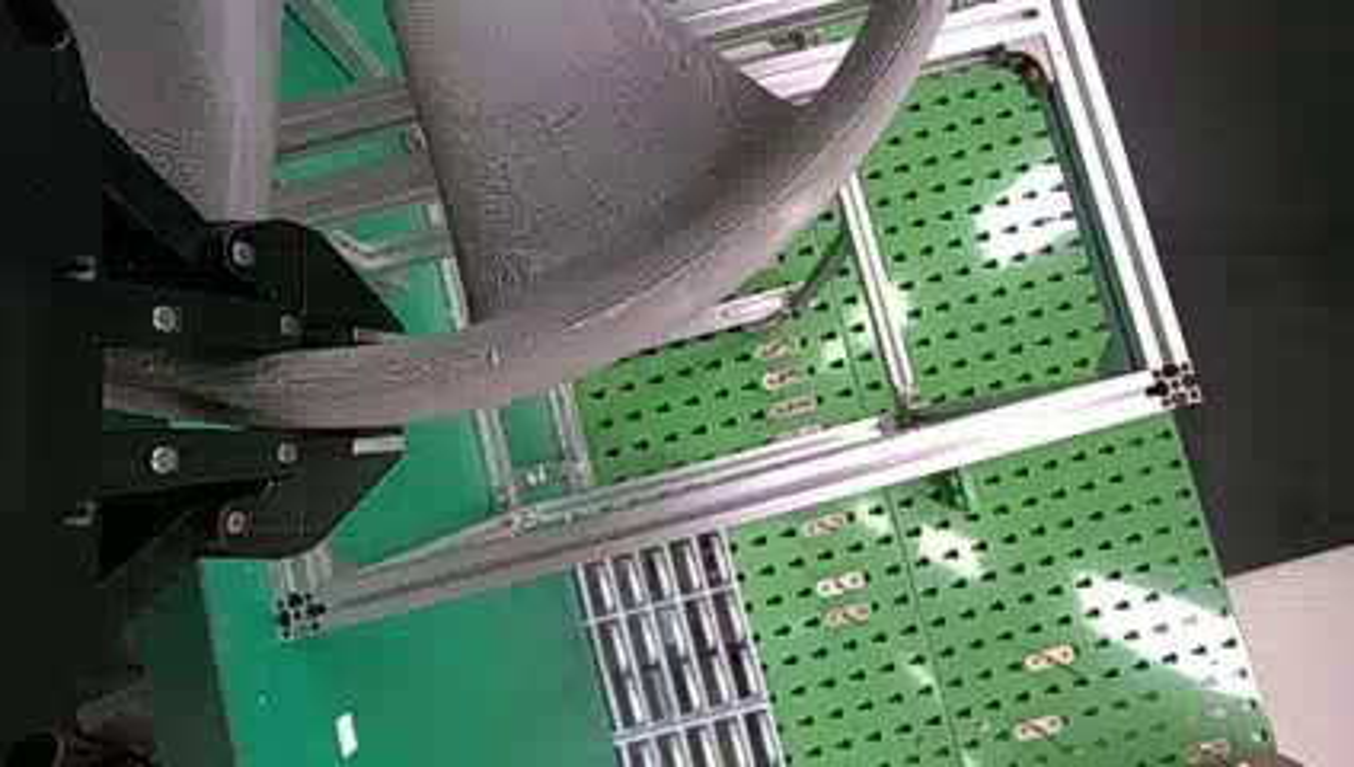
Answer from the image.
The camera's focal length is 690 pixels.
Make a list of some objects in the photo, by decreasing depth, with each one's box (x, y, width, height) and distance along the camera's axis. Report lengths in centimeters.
green perforated panel: [862, 64, 249, 342]; 116.5 cm
green perforated panel: [575, 211, 310, 272]; 115.4 cm
aluminum profile frame: [667, 284, 131, 58]; 112.5 cm
green perforated panel: [731, 415, 540, 352]; 112.3 cm
aluminum profile frame: [840, 173, 80, 239]; 69.8 cm
aluminum profile frame: [278, 0, 920, 636]; 32.2 cm

